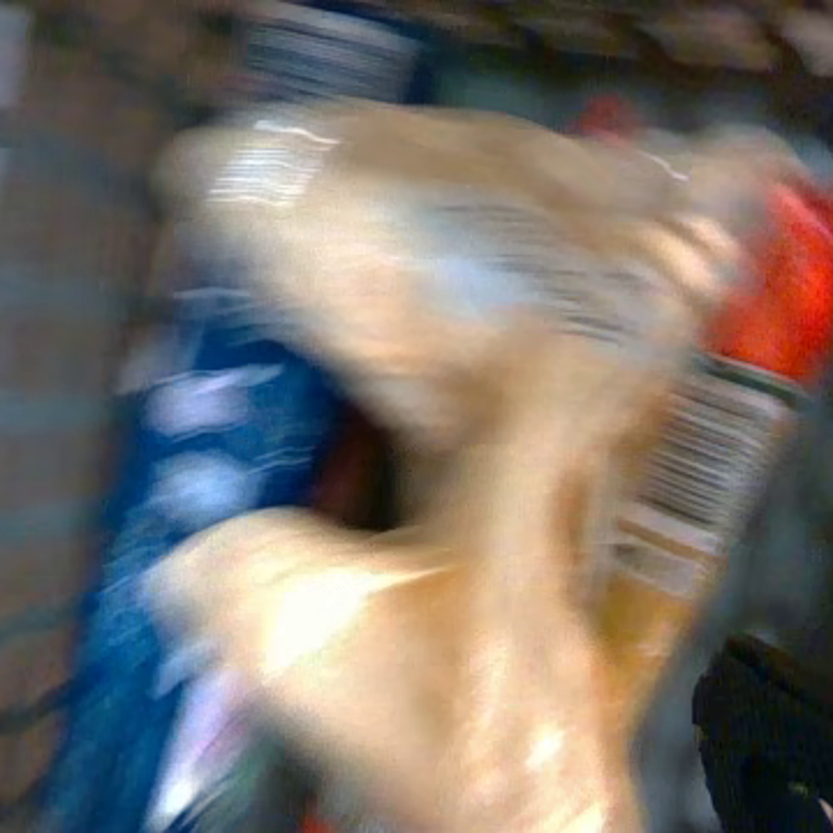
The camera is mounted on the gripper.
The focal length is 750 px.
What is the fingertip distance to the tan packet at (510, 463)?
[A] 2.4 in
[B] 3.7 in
[B] 3.7 in
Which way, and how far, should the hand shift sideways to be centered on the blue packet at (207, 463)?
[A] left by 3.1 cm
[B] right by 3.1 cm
[A] left by 3.1 cm
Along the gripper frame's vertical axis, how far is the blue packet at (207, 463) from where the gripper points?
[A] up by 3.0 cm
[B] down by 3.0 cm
[B] down by 3.0 cm
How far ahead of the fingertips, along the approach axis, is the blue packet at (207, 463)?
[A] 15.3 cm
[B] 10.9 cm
[B] 10.9 cm
